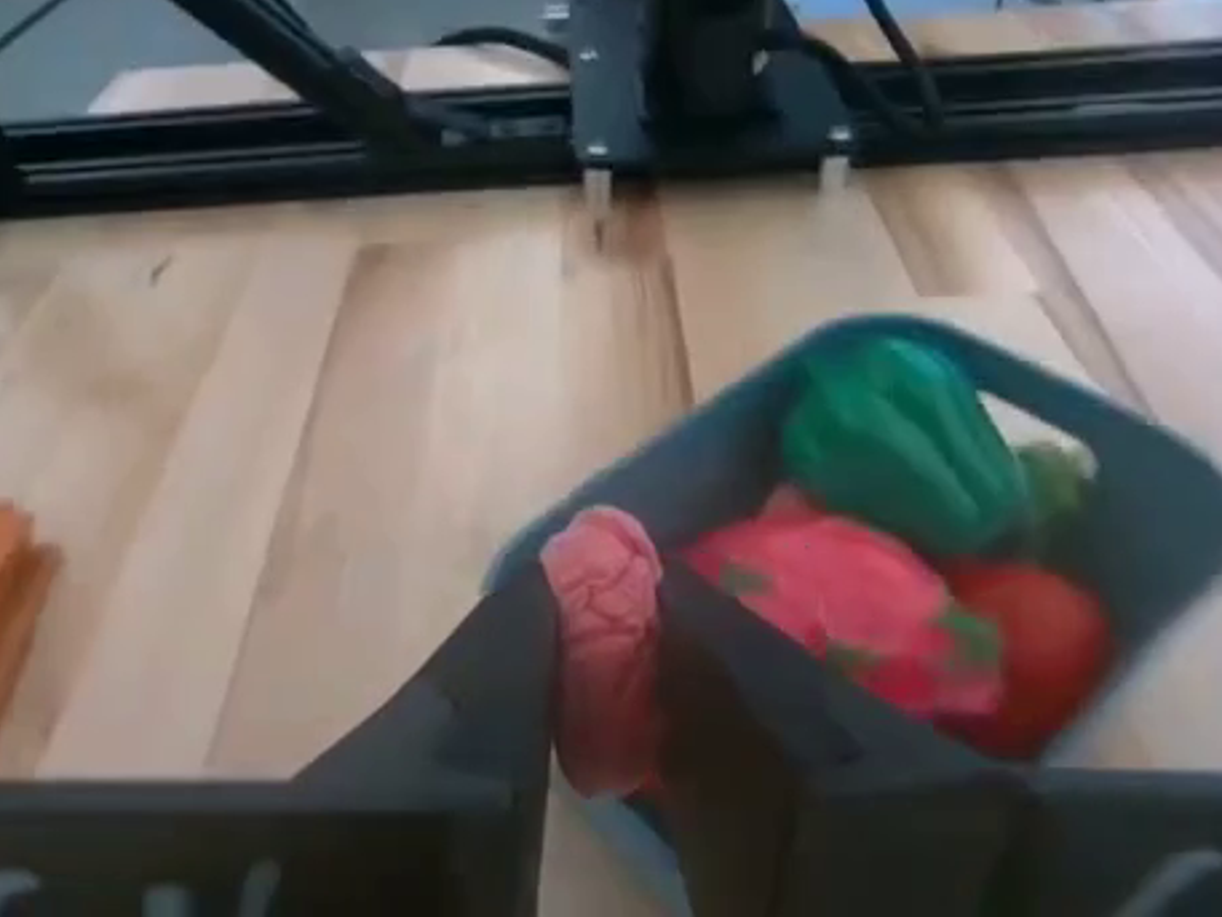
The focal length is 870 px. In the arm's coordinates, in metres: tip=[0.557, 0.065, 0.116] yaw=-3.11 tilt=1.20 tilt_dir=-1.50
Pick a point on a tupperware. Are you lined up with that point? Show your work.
Tupperware: pixel (1169, 533)
Spot straight below the gripper: (604, 590)
Error right in the image ≈ 0.128 m
Error up in the image ≈ 0.062 m
Image right, in the arm's axes = (cos(yaw), sin(yaw)) = (cos(-3.11), sin(-3.11)) = (-1.000, -0.032)
Image up, in the arm's axes = (-sin(yaw), cos(yaw)) = (0.032, -1.000)
Move = error right × image right + error up × image up = 0.128 × (-1.000, -0.032) + 0.062 × (0.032, -1.000) = (-0.126, -0.066) m
New position = tip + move = (0.557, 0.065) + (-0.126, -0.066) = (0.431, -0.001) m
Length of the move = √((-0.126)² + (-0.066)²) = 0.142 m
Lined up (within 0.02 m)? 0.142 ≥ 0.02, so no
